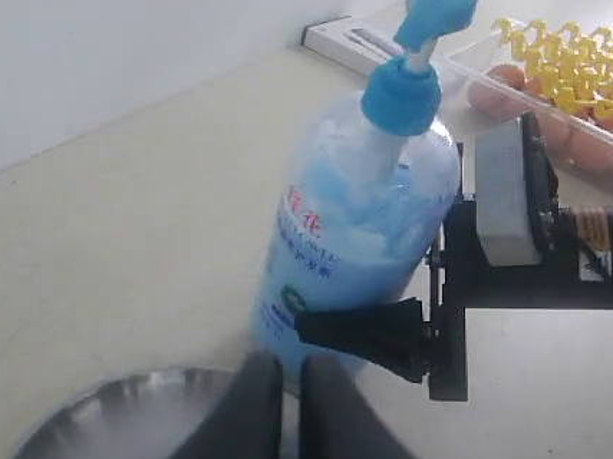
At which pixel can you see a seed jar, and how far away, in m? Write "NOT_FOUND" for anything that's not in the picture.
NOT_FOUND

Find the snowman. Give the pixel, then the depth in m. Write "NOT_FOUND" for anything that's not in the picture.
NOT_FOUND

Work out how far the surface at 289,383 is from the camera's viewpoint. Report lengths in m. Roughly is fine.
0.11 meters

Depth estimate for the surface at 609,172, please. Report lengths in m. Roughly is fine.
0.74 meters

